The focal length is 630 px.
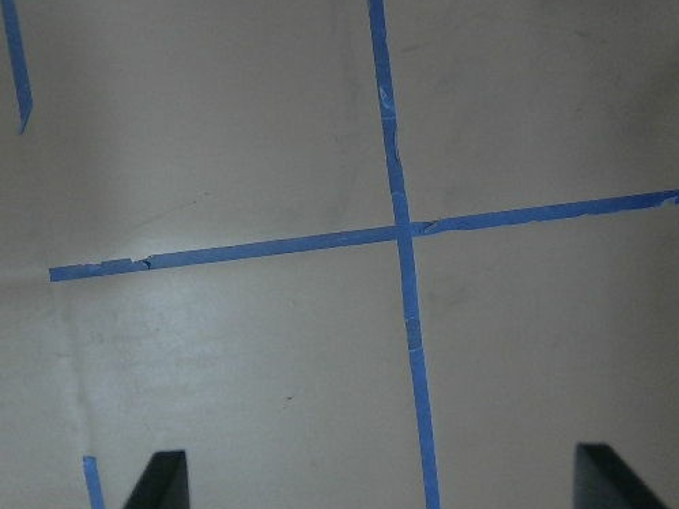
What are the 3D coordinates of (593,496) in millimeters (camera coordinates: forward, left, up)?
(136, -54, -51)

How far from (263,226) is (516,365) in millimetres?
201

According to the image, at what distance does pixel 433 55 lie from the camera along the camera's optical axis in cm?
41.2

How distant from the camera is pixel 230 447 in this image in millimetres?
463

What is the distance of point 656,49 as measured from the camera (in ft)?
1.342

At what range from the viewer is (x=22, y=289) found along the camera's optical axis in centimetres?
44.6

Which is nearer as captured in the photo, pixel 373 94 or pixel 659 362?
pixel 373 94

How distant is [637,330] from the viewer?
17.38 inches

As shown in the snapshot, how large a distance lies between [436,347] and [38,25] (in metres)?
0.348

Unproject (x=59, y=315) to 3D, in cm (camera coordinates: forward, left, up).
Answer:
(44.9, 19.9, -4.3)

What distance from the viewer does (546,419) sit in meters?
0.454

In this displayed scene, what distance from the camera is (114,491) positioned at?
0.471m

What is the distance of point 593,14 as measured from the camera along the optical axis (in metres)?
0.406

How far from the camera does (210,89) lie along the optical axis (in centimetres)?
41.9

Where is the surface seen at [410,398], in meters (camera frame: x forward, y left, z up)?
(0.453, -0.050, -0.102)

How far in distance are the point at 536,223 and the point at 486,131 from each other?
72mm

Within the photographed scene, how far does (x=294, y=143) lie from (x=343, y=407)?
0.190 meters

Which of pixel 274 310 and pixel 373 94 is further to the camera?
pixel 274 310

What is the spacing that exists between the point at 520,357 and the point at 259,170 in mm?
223

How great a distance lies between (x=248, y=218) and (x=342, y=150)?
7.9 centimetres

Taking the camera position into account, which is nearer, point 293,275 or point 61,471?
point 293,275
